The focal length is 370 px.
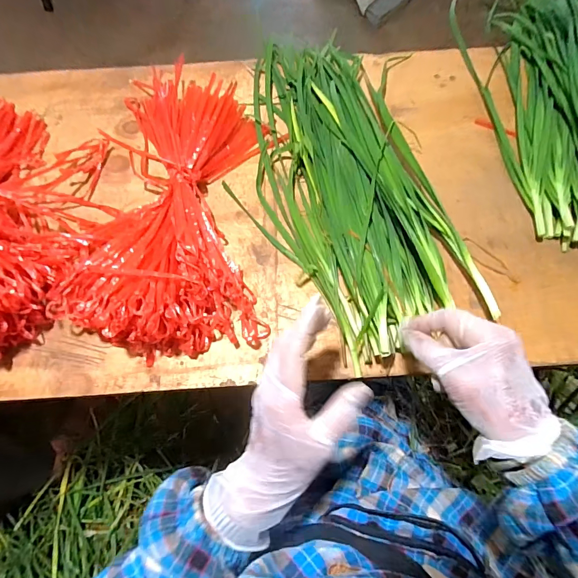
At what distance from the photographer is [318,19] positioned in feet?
4.508

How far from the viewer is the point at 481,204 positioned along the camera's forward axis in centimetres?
43.8

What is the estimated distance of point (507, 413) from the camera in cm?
24.5

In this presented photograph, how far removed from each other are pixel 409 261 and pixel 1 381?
0.431m

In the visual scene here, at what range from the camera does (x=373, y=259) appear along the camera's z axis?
375 millimetres

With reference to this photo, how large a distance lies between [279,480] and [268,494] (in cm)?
1.5

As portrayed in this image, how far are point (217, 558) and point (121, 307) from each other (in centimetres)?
21.8

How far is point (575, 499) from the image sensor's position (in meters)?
0.215

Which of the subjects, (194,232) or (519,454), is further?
(194,232)

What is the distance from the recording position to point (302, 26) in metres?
1.371

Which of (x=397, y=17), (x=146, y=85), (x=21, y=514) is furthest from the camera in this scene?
(x=397, y=17)

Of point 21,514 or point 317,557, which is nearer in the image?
point 317,557

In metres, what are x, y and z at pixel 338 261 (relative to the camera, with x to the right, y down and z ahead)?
(0.051, -0.029, 0.381)

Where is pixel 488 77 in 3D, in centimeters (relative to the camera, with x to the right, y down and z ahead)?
(27.4, -29.1, 50.8)

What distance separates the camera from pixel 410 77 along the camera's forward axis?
518mm

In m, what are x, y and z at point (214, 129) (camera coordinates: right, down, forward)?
(-0.091, -0.194, 0.449)

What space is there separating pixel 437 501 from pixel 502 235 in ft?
0.984

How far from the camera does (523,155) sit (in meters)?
0.449

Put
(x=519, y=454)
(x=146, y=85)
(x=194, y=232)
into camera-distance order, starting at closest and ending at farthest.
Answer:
1. (x=519, y=454)
2. (x=194, y=232)
3. (x=146, y=85)

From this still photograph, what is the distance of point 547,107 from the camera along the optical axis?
460 mm

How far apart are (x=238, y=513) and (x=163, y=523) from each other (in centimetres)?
5.6

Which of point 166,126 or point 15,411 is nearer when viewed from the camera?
point 166,126

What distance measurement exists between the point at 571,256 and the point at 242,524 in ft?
1.421
